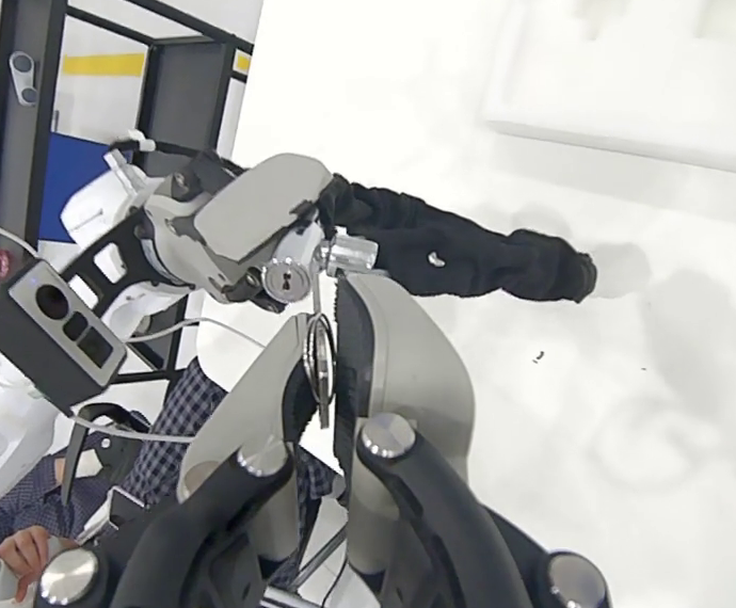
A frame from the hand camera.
| the keyhole at x=288, y=278 range from camera (inches) | 7.7 |
| the spot at x=243, y=497 depth (inches) | 3.0 |
| shallower of the spot at x=248, y=399 and the spot at x=614, y=328 | spot at x=248, y=399 |
| the keyhole at x=288, y=278–the spot at x=587, y=83 distance (inches) | 12.2 |
